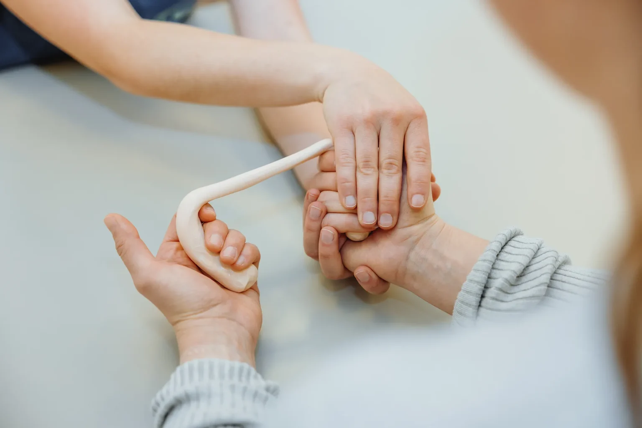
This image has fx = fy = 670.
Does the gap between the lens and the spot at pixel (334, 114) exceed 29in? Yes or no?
no

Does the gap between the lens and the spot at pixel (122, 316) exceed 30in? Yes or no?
no

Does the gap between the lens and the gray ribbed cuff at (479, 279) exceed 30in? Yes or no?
no

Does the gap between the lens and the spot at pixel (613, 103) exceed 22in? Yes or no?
no

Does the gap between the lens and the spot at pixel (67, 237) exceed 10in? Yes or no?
yes

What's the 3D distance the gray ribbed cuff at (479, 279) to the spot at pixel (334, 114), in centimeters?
The distance is about 16.3cm.

